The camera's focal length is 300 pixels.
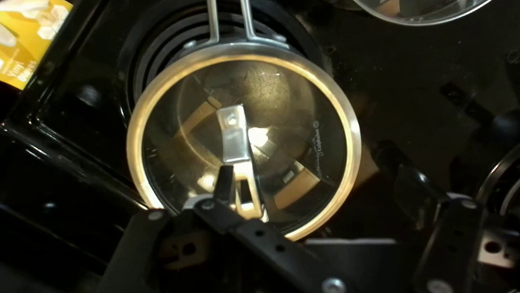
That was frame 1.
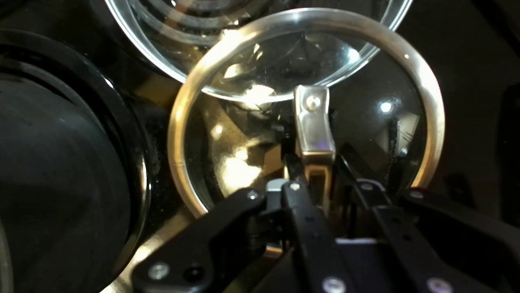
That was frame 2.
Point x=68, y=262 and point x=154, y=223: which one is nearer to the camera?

point x=68, y=262

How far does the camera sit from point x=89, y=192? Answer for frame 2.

6.6 in

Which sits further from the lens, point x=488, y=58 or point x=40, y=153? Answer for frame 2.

point x=488, y=58

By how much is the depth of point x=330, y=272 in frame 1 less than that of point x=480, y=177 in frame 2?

6.1 in

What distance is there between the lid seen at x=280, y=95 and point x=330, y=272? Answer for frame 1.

10.6 in

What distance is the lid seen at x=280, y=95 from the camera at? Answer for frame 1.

12.9 in

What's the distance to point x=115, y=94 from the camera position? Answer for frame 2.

9.0 in

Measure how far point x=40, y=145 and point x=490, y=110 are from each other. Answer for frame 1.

20.7 in

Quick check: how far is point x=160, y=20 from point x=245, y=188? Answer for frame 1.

8.1 in

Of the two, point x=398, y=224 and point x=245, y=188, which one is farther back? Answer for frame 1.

point x=398, y=224

